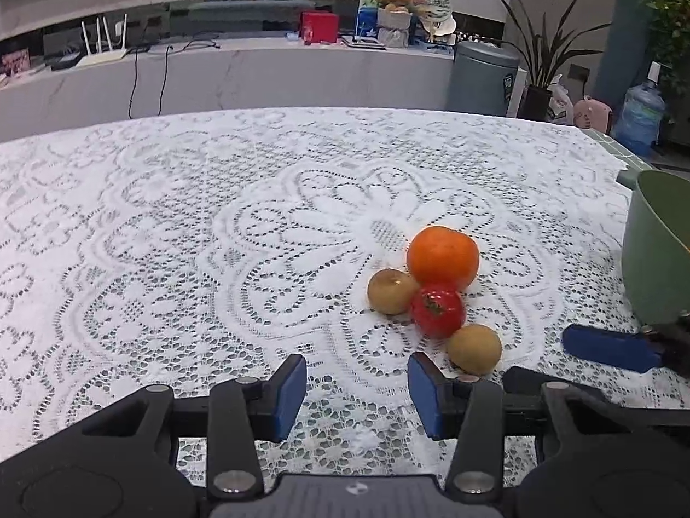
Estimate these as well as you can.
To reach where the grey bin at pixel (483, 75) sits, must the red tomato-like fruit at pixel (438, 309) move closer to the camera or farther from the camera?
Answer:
Farther.
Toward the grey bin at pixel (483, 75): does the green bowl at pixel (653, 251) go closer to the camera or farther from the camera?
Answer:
Farther.
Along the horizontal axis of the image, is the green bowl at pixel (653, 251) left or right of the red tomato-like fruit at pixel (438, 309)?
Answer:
Right.
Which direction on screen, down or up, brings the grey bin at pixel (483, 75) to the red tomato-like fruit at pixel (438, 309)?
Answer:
Down.
